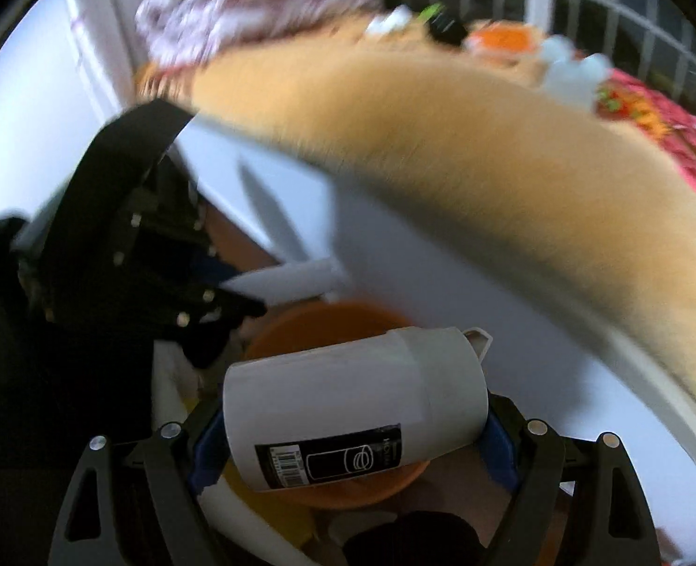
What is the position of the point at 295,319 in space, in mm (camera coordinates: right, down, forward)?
(-65, 44, 346)

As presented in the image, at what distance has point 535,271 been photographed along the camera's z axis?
0.377 ft

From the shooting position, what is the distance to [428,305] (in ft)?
0.92

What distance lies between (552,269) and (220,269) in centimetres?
20.2

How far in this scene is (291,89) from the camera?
17.8cm

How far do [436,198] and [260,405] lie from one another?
119mm

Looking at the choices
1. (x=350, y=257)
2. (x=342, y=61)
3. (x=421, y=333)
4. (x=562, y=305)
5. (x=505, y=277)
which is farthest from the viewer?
(x=350, y=257)

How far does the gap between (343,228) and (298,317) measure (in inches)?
4.76

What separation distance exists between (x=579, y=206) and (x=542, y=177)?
0.064 ft

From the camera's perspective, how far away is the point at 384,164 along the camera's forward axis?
14.5cm

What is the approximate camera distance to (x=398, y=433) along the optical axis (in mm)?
71

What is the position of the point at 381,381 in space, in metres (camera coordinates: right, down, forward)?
(0.009, 0.027, 0.075)

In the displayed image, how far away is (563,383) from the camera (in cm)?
16.9

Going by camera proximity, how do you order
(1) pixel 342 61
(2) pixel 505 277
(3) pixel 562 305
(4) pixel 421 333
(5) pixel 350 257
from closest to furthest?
1. (4) pixel 421 333
2. (3) pixel 562 305
3. (2) pixel 505 277
4. (1) pixel 342 61
5. (5) pixel 350 257

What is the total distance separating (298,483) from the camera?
6.9 cm

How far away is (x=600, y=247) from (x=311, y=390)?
0.12 meters

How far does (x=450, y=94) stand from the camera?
0.12m

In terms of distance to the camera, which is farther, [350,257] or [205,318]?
[350,257]

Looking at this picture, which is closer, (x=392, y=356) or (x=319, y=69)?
(x=392, y=356)

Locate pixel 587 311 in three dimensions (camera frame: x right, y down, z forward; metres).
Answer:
(0.112, 0.012, 0.100)

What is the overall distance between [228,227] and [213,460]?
789mm

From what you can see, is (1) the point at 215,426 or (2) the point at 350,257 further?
(2) the point at 350,257

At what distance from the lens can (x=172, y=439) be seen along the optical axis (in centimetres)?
6.4
